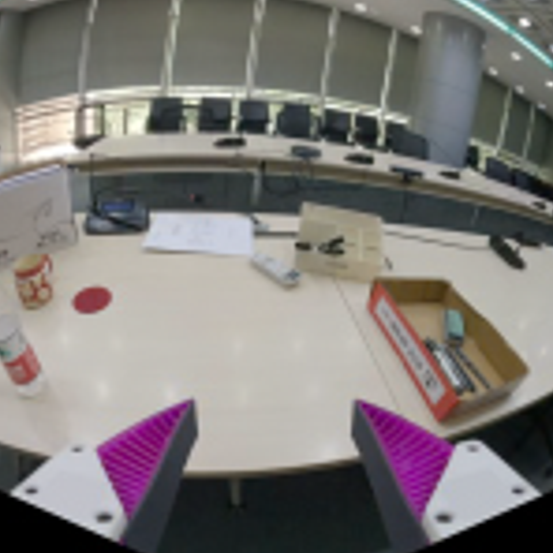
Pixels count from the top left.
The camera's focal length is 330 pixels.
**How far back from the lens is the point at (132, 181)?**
~3.18m

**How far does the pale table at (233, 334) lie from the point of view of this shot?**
~0.59m

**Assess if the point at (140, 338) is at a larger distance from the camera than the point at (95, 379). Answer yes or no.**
Yes

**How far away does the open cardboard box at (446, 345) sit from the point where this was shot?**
~0.61m

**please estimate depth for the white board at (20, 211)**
~0.62m

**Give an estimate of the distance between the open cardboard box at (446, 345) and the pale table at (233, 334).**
~0.44m

